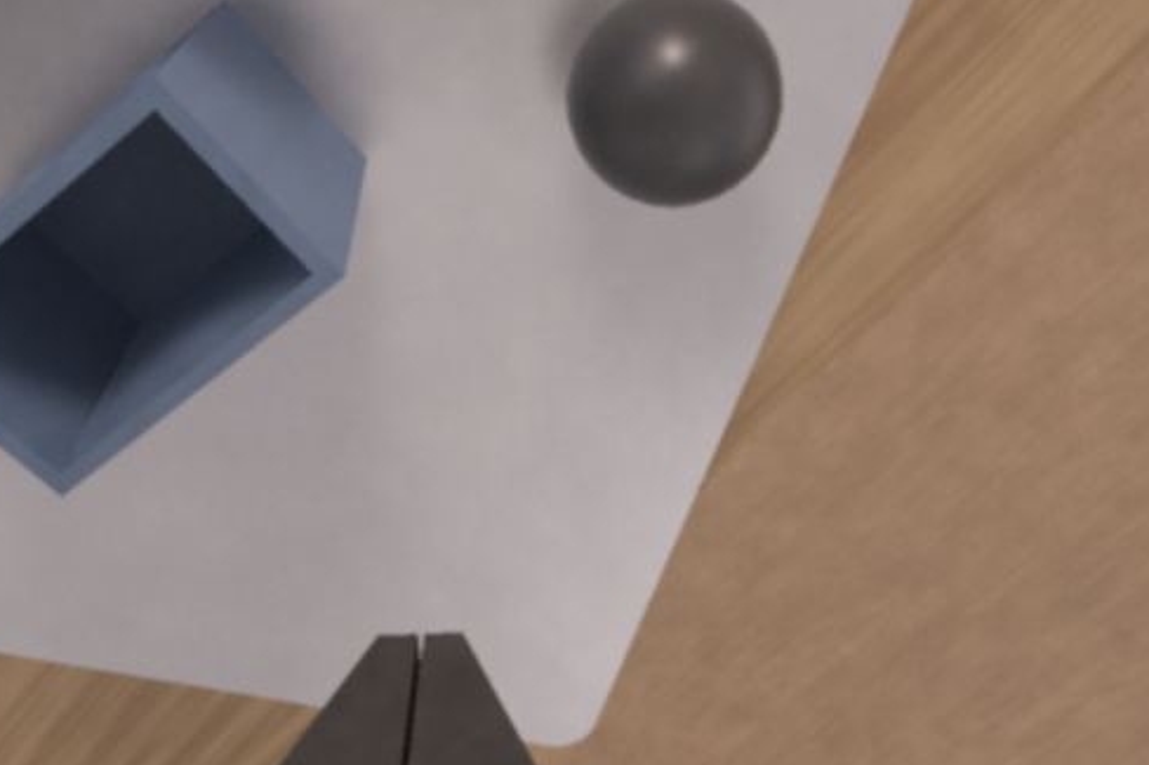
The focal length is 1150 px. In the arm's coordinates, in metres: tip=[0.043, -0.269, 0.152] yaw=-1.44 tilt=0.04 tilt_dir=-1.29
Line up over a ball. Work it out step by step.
Ball: pixel (674, 95)
Where the gripper would land: (436, 101)
Gap right in the picture ≈ 0.057 m
Gap up in the picture ≈ 0.015 m
Picture right, in the arm's axes = (cos(yaw), sin(yaw)) = (cos(-1.44), sin(-1.44)) = (0.130, -0.991)
Picture up, in the arm's axes = (-sin(yaw), cos(yaw)) = (0.991, 0.130)
Move = gap right × picture right + gap up × picture up = 0.057 × (0.130, -0.991) + 0.015 × (0.991, 0.130) = (0.022, -0.055) m
Goal = tip + move = (0.043, -0.269) + (0.022, -0.055) = (0.065, -0.324) m
Distance to move = √(0.022² + (-0.055)²) = 0.059 m
Lined up to begin with (within 0.02 m)? 0.059 ≥ 0.02, so no
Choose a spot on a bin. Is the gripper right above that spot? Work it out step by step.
Bin: pixel (135, 257)
Where the gripper would land: (436, 101)
Gap right in the picture ≈ -0.090 m
Gap up in the picture ≈ -0.043 m
Picture right, in the arm's axes = (cos(yaw), sin(yaw)) = (cos(-1.44), sin(-1.44)) = (0.130, -0.991)
Picture up, in the arm's axes = (-sin(yaw), cos(yaw)) = (0.991, 0.130)
Move = gap right × picture right + gap up × picture up = -0.090 × (0.130, -0.991) + (-0.043) × (0.991, 0.130) = (-0.054, 0.084) m
Goal = tip + move = (0.043, -0.269) + (-0.054, 0.084) = (-0.011, -0.185) m
Distance to move = √((-0.054)² + 0.084²) = 0.100 m
Lined up (within 0.02 m)? 0.100 ≥ 0.02, so no
